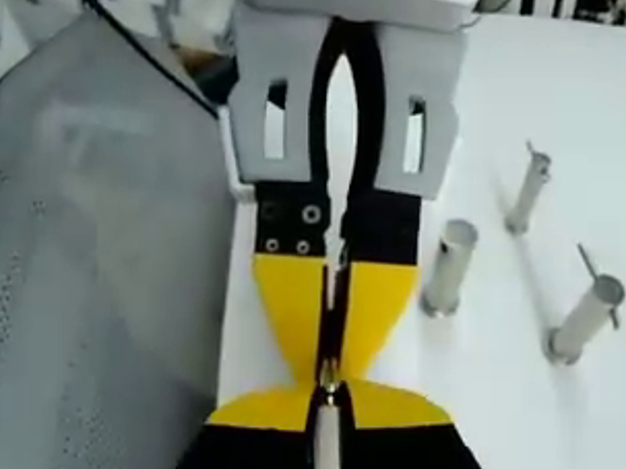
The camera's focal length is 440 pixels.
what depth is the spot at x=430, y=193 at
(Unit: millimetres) Its depth is about 130 millimetres.
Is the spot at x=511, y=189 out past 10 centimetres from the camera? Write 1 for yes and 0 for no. 1
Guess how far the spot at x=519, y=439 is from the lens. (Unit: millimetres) It's about 195 millimetres away.
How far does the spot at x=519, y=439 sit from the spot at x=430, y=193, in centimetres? Close to 15.6 centimetres.
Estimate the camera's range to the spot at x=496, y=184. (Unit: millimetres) Estimated at 315 millimetres.
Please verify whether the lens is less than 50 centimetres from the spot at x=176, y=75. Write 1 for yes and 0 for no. 1
